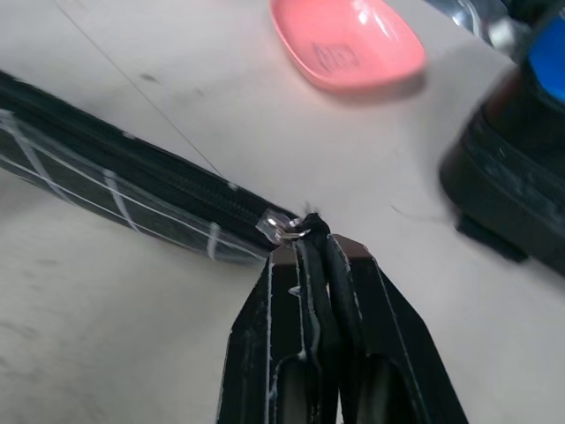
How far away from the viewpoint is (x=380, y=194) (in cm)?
30.2

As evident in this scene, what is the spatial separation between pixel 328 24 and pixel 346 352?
394 millimetres

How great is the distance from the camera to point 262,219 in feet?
0.34

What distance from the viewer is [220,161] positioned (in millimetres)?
289

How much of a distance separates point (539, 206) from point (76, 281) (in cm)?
31.8

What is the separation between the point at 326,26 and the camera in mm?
379

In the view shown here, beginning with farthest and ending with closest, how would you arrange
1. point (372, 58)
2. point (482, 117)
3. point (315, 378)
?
point (372, 58), point (482, 117), point (315, 378)

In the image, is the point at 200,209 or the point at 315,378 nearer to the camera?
the point at 315,378

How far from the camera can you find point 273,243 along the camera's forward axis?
11.1 centimetres

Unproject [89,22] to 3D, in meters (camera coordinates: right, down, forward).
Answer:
(-0.186, -0.187, 0.343)

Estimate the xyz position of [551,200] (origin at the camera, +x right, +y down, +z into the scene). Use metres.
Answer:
(0.189, -0.007, 0.240)

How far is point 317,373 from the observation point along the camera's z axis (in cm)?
5.8

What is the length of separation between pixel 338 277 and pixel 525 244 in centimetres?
26.5

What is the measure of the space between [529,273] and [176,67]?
36.4 centimetres

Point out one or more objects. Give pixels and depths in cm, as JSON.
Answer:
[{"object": "metal slider", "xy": [281, 228], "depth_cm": 10.0}]

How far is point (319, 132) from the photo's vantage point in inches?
12.91

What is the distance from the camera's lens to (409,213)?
0.976 feet

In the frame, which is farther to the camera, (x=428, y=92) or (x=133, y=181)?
(x=428, y=92)
